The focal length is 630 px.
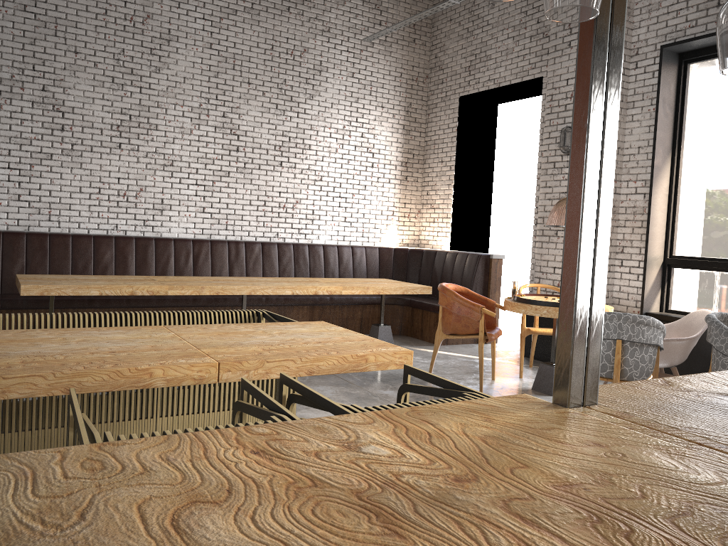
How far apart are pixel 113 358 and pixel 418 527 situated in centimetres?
226

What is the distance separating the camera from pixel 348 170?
9.06 metres

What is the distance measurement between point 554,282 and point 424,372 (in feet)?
14.8

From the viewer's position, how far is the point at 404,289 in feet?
23.0

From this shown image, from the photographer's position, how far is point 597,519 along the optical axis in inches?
27.1

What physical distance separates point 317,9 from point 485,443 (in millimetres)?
8597

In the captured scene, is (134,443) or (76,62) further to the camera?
(76,62)

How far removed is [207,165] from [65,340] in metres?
5.36

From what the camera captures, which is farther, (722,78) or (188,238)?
(188,238)

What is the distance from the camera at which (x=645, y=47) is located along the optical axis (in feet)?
21.3

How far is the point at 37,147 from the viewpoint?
702 centimetres

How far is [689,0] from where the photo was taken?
609 cm

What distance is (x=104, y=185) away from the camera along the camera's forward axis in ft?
24.3

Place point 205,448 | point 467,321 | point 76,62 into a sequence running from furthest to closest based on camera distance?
point 76,62, point 467,321, point 205,448

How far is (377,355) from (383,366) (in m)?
0.07

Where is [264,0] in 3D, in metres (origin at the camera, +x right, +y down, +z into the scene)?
(-1.30, -3.40, 8.26)

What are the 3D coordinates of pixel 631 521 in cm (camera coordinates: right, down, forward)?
(29, 29, 69)

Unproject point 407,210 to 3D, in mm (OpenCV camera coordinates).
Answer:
(668, -754, 9635)

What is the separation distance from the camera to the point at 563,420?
3.50ft

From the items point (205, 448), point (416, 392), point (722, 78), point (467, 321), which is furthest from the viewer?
point (722, 78)

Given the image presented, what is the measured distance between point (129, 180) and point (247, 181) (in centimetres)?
148

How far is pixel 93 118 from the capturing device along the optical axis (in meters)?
7.29

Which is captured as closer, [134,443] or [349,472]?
[349,472]
